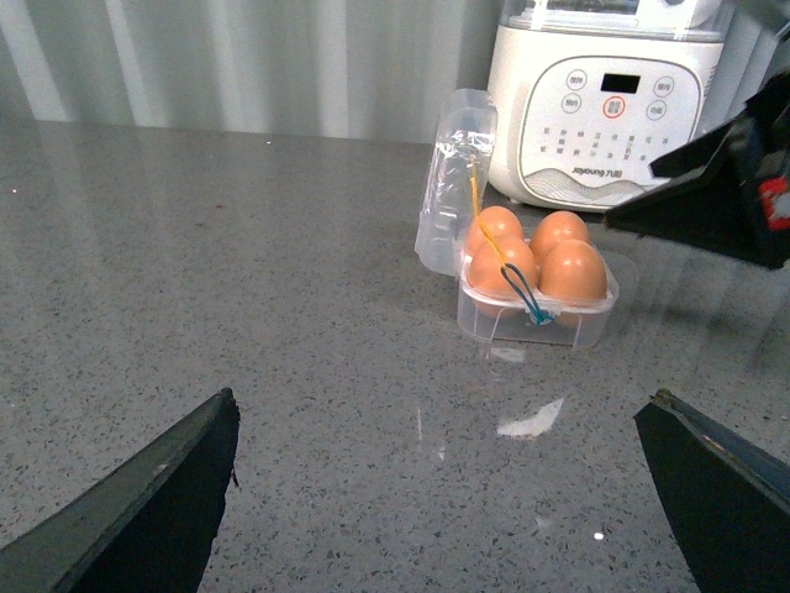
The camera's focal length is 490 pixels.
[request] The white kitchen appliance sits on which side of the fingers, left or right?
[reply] It's right for the white kitchen appliance.
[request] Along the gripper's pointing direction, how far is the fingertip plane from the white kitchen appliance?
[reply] I'd say 0.386m.
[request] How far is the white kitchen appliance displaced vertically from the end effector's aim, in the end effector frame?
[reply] It's 0.023m up.
